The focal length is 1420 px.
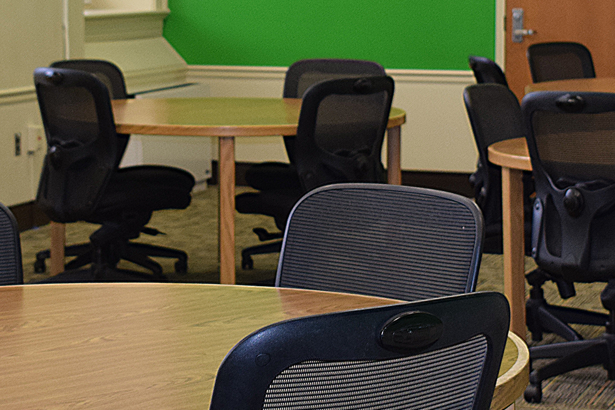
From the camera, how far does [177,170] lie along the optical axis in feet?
19.9

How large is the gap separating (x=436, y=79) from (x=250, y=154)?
139 cm

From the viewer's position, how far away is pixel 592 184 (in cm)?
432

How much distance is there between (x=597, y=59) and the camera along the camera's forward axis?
8.63 m

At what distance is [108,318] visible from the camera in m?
2.44

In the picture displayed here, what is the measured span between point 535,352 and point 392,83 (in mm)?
1439

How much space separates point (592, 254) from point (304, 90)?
106 inches

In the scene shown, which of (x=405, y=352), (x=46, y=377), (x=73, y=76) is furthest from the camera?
(x=73, y=76)

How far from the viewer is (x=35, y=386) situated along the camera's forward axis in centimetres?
198

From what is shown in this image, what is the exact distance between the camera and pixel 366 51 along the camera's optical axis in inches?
357

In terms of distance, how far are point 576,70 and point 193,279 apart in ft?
8.51

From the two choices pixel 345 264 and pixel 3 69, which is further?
pixel 3 69

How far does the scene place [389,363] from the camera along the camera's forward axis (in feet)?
5.41

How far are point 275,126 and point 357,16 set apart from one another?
365 centimetres

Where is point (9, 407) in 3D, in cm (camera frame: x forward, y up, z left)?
(187, -26, 39)

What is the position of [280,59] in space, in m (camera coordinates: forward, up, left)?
(9.28, 0.95, 0.17)

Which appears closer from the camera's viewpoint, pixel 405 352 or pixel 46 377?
pixel 405 352

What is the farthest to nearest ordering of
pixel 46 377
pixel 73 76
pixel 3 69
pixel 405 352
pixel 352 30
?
pixel 352 30
pixel 3 69
pixel 73 76
pixel 46 377
pixel 405 352

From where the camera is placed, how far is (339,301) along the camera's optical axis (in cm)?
255

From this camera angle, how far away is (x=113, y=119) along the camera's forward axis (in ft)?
18.1

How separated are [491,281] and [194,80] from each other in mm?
3684

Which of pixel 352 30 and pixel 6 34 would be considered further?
pixel 352 30

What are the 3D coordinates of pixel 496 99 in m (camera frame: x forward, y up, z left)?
(5.19, 0.38, -0.69)
